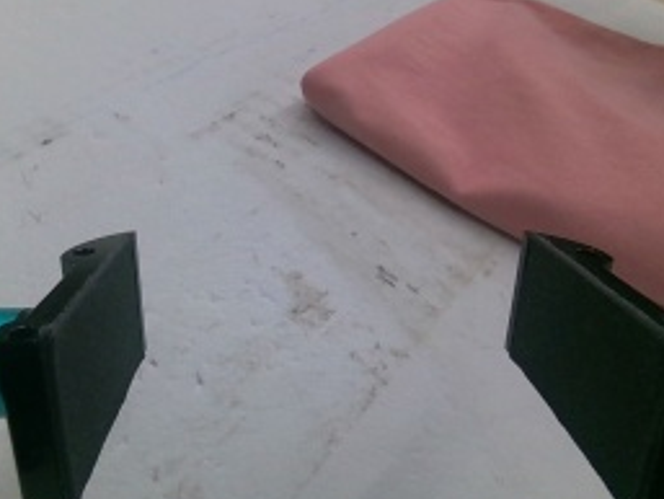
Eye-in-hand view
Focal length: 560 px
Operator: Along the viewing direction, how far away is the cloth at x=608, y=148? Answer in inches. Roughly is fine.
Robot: About 9 inches
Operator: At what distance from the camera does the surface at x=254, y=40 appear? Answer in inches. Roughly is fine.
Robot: About 12 inches
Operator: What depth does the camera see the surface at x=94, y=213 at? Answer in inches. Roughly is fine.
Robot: About 7 inches
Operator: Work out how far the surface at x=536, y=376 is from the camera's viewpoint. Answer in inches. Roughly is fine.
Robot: About 4 inches
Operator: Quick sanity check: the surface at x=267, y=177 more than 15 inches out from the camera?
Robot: No
